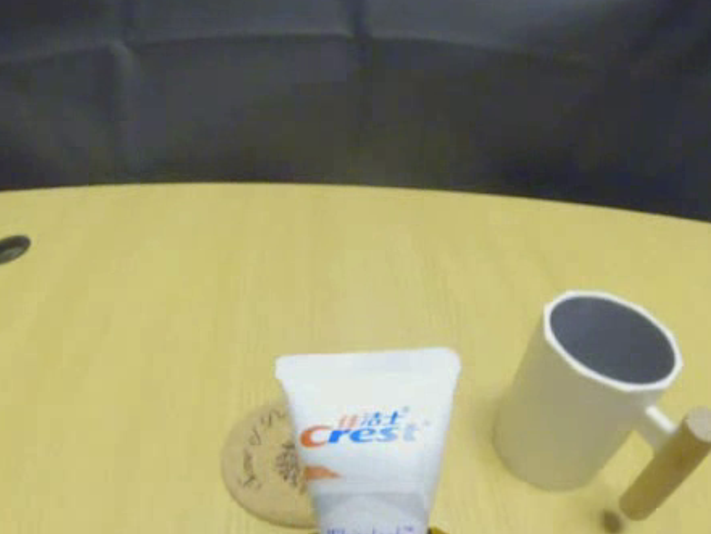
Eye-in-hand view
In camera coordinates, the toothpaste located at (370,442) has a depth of 4 inches.
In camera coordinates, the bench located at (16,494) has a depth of 10 inches.
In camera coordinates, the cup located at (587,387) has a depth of 9 inches.
